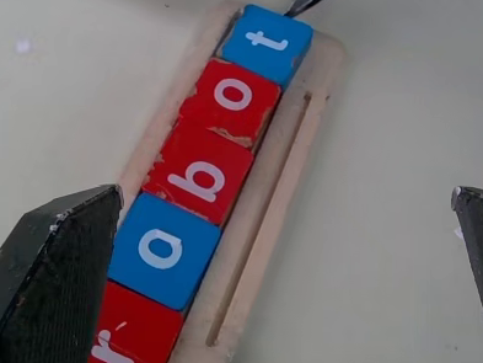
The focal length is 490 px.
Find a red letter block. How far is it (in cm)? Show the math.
Position in the image: (232, 103)
Opposite edges: (196, 85), (268, 118)
Apparent size = sqrt((268 - 196)^2 + (118 - 85)^2) = 79 px
Physical size: about 3.1 cm
Distance from the camera = focal length * physical size / apparent size = 490 * 3.1 / 79 = 19.2 cm
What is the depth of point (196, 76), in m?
0.197
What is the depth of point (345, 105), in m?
0.205
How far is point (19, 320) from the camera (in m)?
0.061
